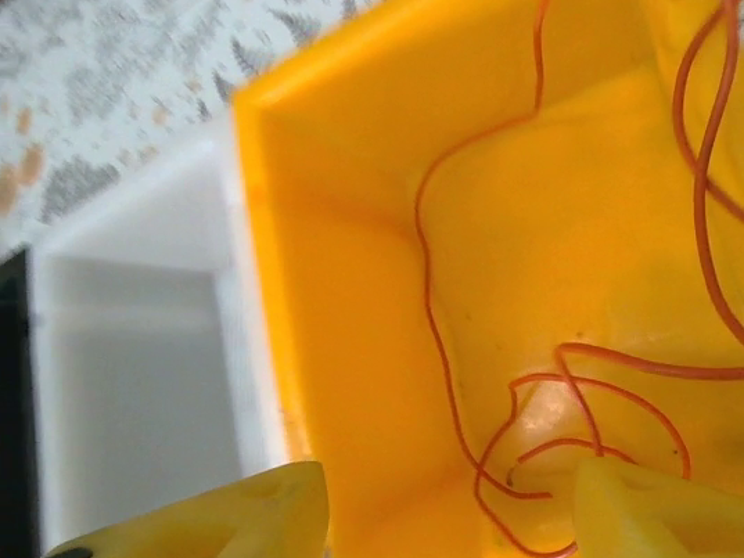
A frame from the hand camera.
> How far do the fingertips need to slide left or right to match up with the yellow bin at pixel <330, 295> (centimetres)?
3.2 cm left.
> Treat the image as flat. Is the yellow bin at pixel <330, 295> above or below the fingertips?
Above.
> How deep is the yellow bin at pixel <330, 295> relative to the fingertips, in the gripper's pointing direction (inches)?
About 2.6 in.
